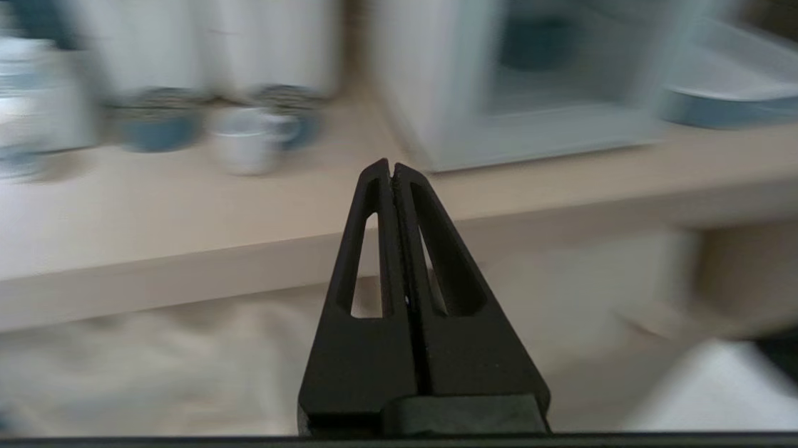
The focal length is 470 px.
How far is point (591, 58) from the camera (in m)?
0.78
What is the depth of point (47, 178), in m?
0.65
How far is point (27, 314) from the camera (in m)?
0.56
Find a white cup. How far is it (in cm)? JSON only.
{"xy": [251, 132], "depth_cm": 64.9}
